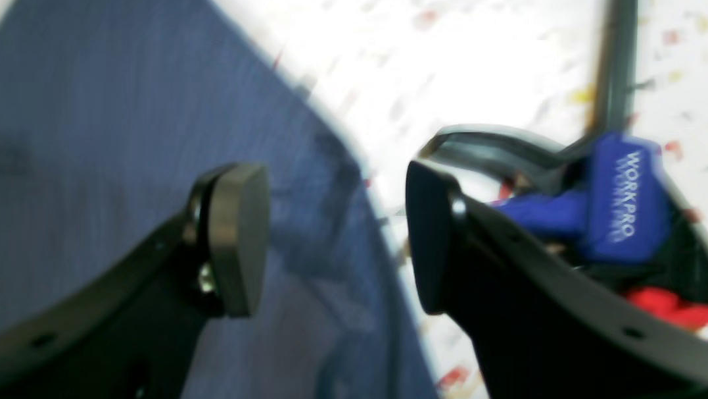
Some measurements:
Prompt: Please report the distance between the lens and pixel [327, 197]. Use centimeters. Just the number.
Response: 19.9

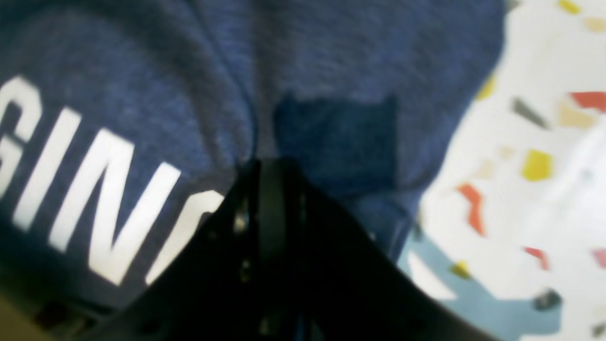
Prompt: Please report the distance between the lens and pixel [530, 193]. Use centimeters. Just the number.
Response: 14.6

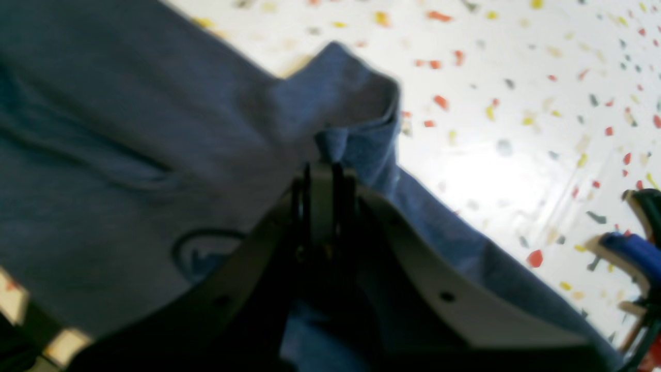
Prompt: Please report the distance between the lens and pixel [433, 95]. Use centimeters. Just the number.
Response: 20.6

